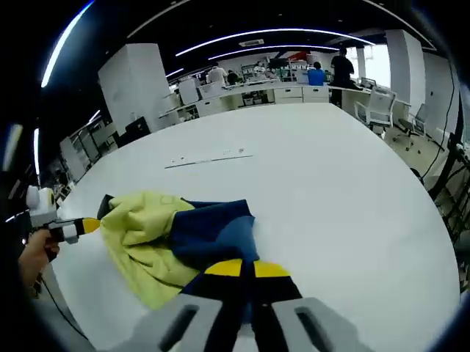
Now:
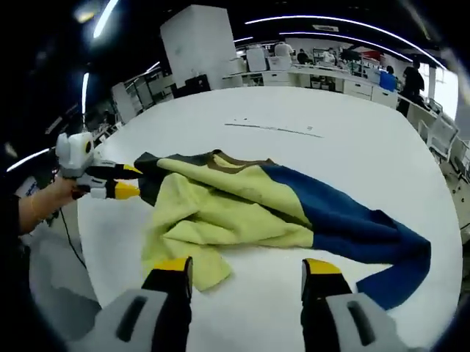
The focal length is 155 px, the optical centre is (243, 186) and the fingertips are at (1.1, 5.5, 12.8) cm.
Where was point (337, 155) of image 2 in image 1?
[271, 167]
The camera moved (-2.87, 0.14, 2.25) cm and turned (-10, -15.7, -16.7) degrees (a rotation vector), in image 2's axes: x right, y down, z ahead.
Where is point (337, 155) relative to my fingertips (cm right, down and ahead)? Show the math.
Match in image 1: (271, 167)
Lens distortion: too large to triangulate
Depth ≈ 27.4 cm
Right of the camera ≈ 19.5 cm
Down from the camera ≈ -6.6 cm
Offset = (right, down, depth) - fingertips = (19.5, -6.6, 27.4) - (1.1, 5.5, 12.8) = (18.4, -12.1, 14.6) cm
Is that point where the fingertips would close? no
